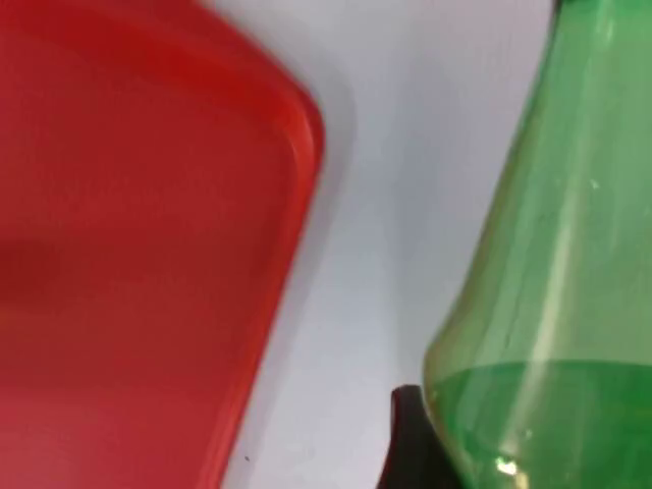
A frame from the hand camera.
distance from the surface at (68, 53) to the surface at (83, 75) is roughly 11 millimetres
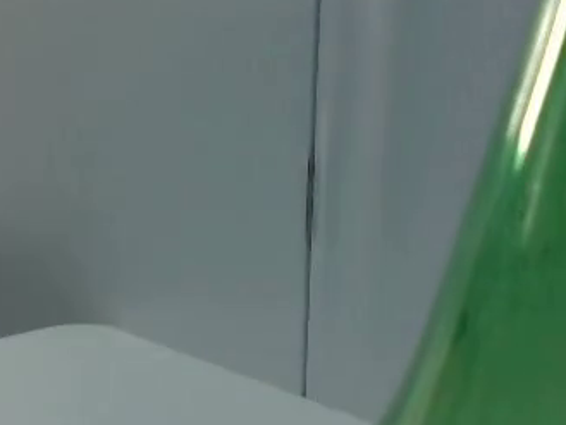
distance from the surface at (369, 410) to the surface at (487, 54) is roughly 197 millimetres
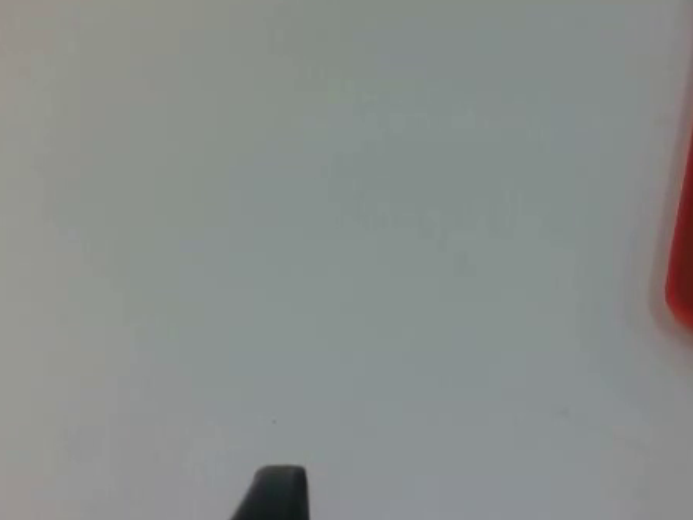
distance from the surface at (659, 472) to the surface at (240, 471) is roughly 188 millimetres
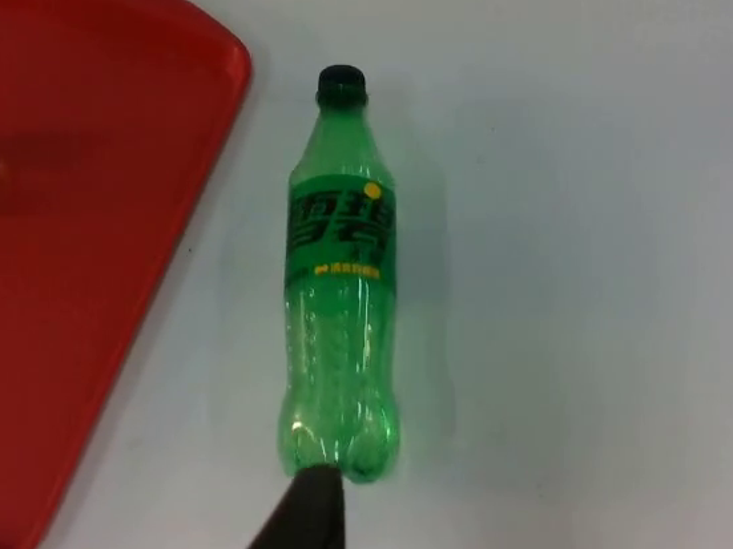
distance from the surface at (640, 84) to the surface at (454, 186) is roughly 138 millimetres
